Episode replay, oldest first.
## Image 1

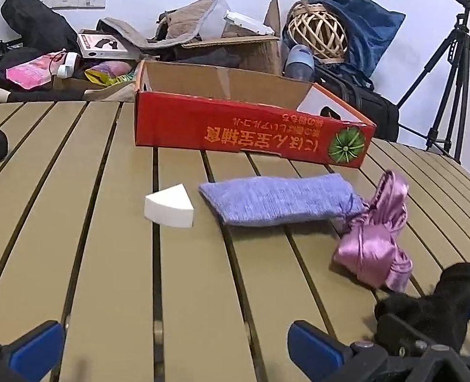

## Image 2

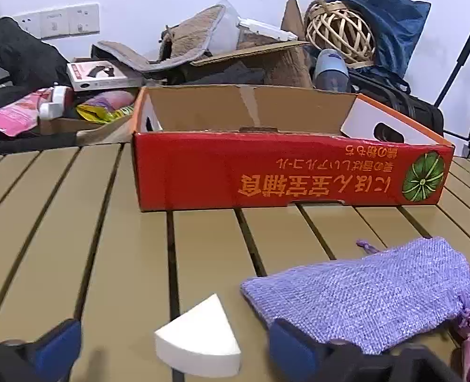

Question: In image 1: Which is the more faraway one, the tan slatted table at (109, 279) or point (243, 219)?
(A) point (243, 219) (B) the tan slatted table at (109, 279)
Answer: (A) point (243, 219)

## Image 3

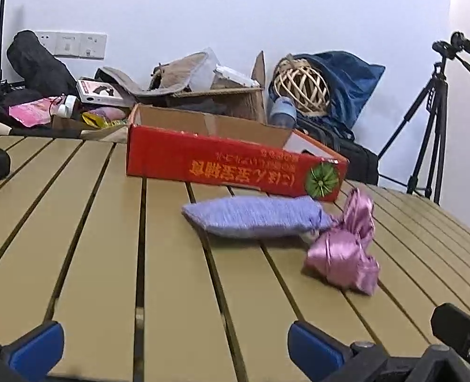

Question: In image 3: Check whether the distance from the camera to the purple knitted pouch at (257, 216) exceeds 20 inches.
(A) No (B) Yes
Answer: (A) No

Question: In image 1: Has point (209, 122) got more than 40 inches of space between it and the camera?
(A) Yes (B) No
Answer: (B) No

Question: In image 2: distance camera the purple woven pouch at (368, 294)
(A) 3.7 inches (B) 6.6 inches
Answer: (B) 6.6 inches

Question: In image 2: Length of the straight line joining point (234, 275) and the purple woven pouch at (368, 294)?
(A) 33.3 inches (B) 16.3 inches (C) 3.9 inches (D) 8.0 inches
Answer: (C) 3.9 inches

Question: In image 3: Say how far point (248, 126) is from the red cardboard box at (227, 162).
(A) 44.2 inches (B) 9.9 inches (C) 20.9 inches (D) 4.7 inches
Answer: (B) 9.9 inches

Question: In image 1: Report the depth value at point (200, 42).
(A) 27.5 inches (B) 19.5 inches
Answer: (A) 27.5 inches

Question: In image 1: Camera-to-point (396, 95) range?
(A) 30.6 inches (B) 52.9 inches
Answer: (B) 52.9 inches

